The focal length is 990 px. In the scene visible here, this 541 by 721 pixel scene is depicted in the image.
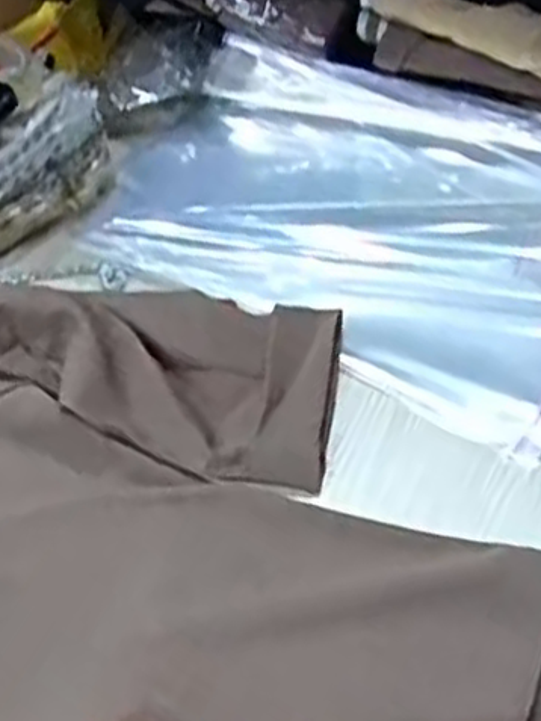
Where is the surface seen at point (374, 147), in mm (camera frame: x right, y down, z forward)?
(88, -180, 835)

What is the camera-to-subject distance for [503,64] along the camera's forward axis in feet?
2.585

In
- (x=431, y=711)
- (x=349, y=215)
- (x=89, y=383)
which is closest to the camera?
(x=431, y=711)

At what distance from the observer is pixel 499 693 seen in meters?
0.494

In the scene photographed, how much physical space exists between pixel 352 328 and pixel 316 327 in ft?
0.083

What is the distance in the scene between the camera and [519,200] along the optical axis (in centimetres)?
75.8

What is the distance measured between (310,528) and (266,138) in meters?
0.427

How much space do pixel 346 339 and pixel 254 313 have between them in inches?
2.85

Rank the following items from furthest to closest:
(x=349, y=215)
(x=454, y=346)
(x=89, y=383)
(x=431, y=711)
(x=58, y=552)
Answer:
(x=349, y=215)
(x=454, y=346)
(x=89, y=383)
(x=58, y=552)
(x=431, y=711)

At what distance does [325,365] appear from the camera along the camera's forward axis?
661 millimetres

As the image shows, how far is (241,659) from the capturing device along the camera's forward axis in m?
0.515

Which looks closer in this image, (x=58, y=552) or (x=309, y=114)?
(x=58, y=552)

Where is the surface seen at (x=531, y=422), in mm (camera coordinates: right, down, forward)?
(164, 39, 621)

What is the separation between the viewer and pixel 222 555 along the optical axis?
0.543m

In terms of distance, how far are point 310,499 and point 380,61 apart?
15.92 inches

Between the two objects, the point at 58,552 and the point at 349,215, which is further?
the point at 349,215

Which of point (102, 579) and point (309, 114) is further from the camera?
point (309, 114)

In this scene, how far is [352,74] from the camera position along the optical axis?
0.828 m

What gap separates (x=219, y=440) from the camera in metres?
0.605

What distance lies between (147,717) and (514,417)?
0.287 meters

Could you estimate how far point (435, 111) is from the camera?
0.808m

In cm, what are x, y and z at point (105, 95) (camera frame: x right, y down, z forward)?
(-14.8, -23.6, 88.2)

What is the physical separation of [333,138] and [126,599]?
1.544 feet
